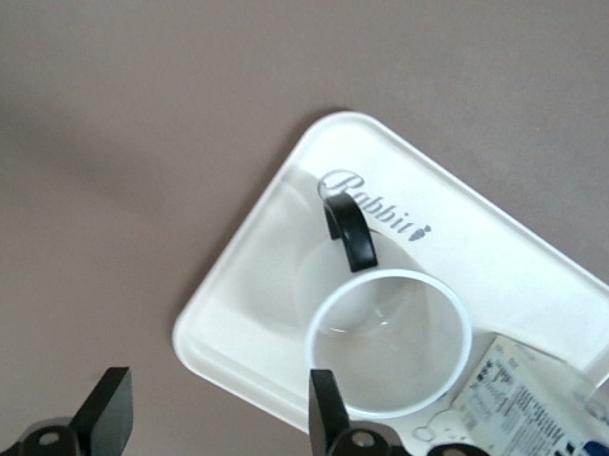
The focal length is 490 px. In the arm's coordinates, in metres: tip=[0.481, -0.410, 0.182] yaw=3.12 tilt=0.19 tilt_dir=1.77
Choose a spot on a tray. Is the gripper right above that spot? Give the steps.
Tray: pixel (260, 293)
Spot straight below the gripper: (223, 239)
Error right in the picture ≈ 0.025 m
Error up in the picture ≈ -0.041 m
Picture right, in the arm's axes = (cos(yaw), sin(yaw)) = (cos(3.12), sin(3.12)) = (-1.000, 0.022)
Picture up, in the arm's axes = (-sin(yaw), cos(yaw)) = (-0.022, -1.000)
Move = error right * picture right + error up * picture up = 0.025 * (-1.000, 0.022) + (-0.041) * (-0.022, -1.000) = (-0.024, 0.042) m
Target = tip + move = (0.481, -0.410) + (-0.024, 0.042) = (0.457, -0.368) m
Distance to move = sqrt((-0.024)^2 + 0.042^2) = 0.048 m
Lined up (within 0.02 m)? 0.048 >= 0.02, so no
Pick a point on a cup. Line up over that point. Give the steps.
Cup: pixel (391, 346)
Spot straight below the gripper: (223, 239)
Error right in the picture ≈ 0.115 m
Error up in the picture ≈ -0.074 m
Picture right, in the arm's axes = (cos(yaw), sin(yaw)) = (cos(3.12), sin(3.12)) = (-1.000, 0.022)
Picture up, in the arm's axes = (-sin(yaw), cos(yaw)) = (-0.022, -1.000)
Move = error right * picture right + error up * picture up = 0.115 * (-1.000, 0.022) + (-0.074) * (-0.022, -1.000) = (-0.113, 0.077) m
Target = tip + move = (0.481, -0.410) + (-0.113, 0.077) = (0.368, -0.333) m
Distance to move = sqrt((-0.113)^2 + 0.077^2) = 0.137 m
Lined up before the move (within 0.02 m)? 0.137 >= 0.02, so no
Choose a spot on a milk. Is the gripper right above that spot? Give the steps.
Milk: pixel (548, 419)
Spot straight below the gripper: (223, 239)
Error right in the picture ≈ 0.197 m
Error up in the picture ≈ -0.098 m
Picture right, in the arm's axes = (cos(yaw), sin(yaw)) = (cos(3.12), sin(3.12)) = (-1.000, 0.022)
Picture up, in the arm's axes = (-sin(yaw), cos(yaw)) = (-0.022, -1.000)
Move = error right * picture right + error up * picture up = 0.197 * (-1.000, 0.022) + (-0.098) * (-0.022, -1.000) = (-0.195, 0.102) m
Target = tip + move = (0.481, -0.410) + (-0.195, 0.102) = (0.286, -0.308) m
Distance to move = sqrt((-0.195)^2 + 0.102^2) = 0.220 m
Lined up (within 0.02 m)? 0.220 >= 0.02, so no
